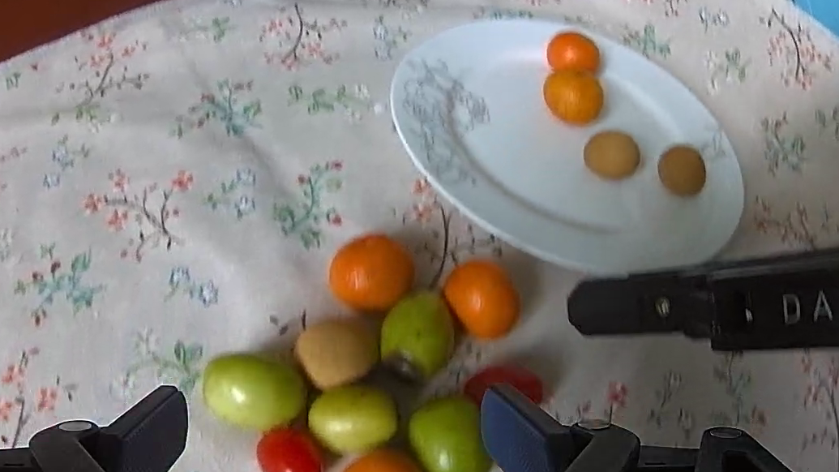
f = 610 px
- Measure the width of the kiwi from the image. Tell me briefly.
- 1.2 in, roughly.
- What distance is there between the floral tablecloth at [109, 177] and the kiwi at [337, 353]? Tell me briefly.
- Around 6.1 in.
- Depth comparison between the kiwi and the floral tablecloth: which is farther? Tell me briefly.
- I'd go with the floral tablecloth.
